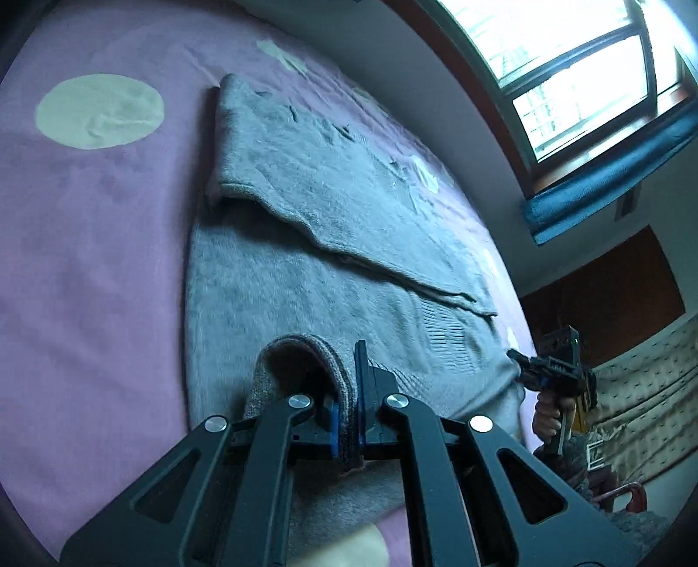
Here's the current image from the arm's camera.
the grey sweater located at (306,244) z-depth: 6.6 inches.
the spot at pixel (157,278)-the spot at pixel (278,134) closer to camera: The spot at pixel (157,278).
camera range to the spot at pixel (426,261): 11.5 inches.
distance from the grey sweater located at (306,244) to the spot at pixel (525,147): 47.5 inches.
the spot at pixel (527,240) z-depth: 53.1 inches.
distance camera to the spot at pixel (525,147): 34.2 inches.
